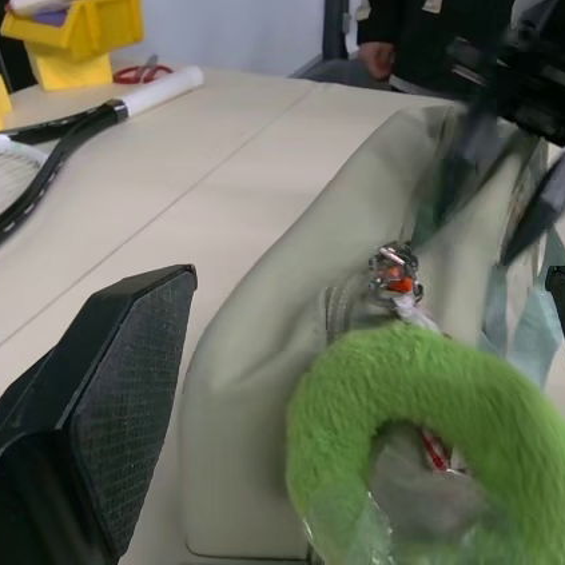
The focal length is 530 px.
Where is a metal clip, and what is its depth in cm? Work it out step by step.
Position in the image: (393, 265)
Endpoints: (370, 279), (417, 270)
Size in the image = sqrt((417 - 370)^2 + (279 - 270)^2) = 48 px
Actual size ≈ 1.2 cm
Depth = focal length * actual size / size in the image = 530 * 1.2 / 48 = 13.2 cm
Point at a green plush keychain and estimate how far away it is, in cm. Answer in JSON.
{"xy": [401, 371], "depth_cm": 10.9}
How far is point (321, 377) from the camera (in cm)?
11.5
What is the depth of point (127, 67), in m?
0.811
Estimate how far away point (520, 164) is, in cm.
20.9
